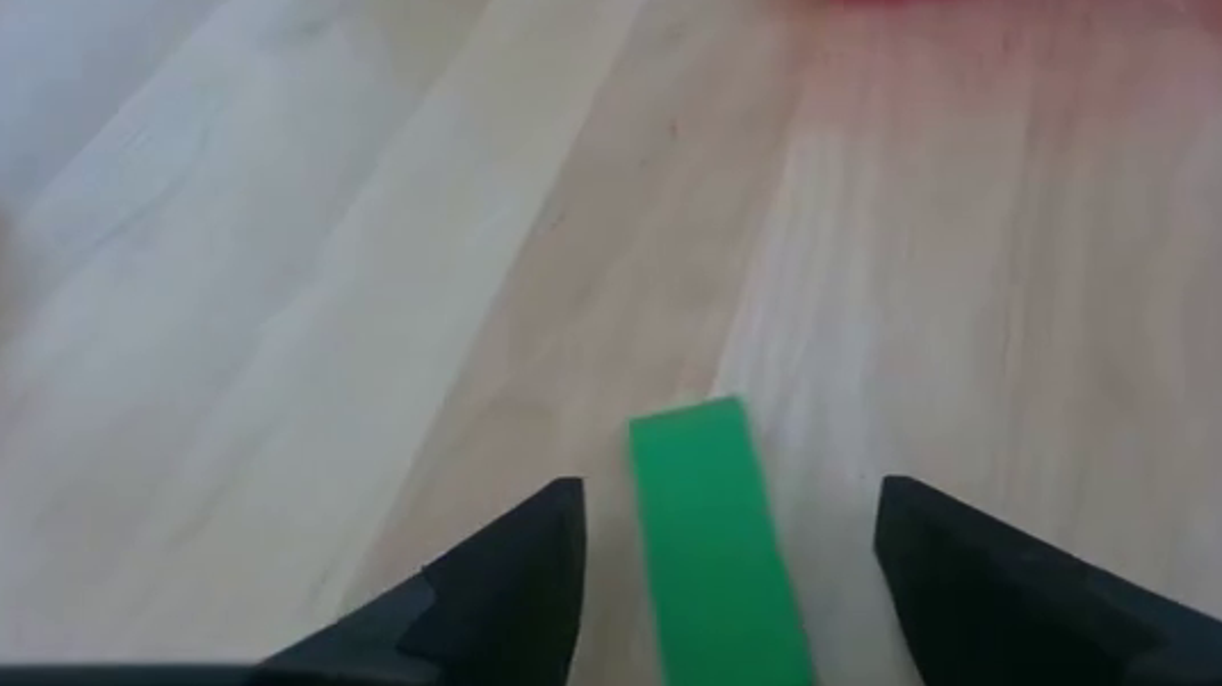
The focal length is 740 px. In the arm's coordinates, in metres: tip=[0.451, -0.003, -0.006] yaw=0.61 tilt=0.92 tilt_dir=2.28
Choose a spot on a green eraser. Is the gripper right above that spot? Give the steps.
Green eraser: at (719, 566)
Where the gripper would land: (739, 513)
Error right in the picture ≈ -0.004 m
Error up in the picture ≈ -0.009 m
Picture right, in the arm's axes = (cos(yaw), sin(yaw)) = (cos(0.61), sin(0.61)) = (0.820, 0.573)
Picture up, in the arm's axes = (-sin(yaw), cos(yaw)) = (-0.573, 0.820)
Move = error right · picture right + error up · picture up = -0.004 · (0.820, 0.573) + (-0.009) · (-0.573, 0.820) = (0.002, -0.010) m
Target = tip + move = (0.451, -0.003) + (0.002, -0.010) = (0.453, -0.013) m
Distance to move = √(0.002² + (-0.010)²) = 0.010 m
Lined up (within 0.02 m)? 0.010 < 0.02, so yes
